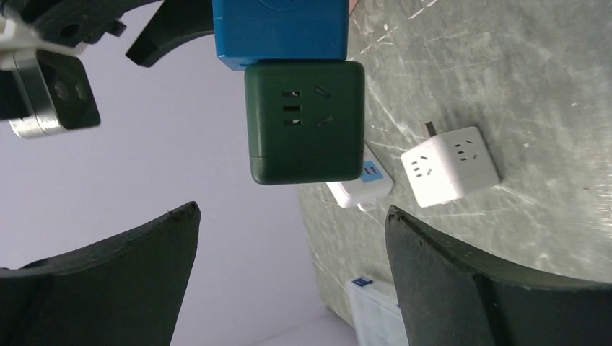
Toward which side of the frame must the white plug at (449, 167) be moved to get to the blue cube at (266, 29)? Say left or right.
left
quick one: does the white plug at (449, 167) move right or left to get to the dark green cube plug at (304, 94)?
left
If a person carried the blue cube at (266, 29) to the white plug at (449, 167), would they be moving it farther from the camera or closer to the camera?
farther
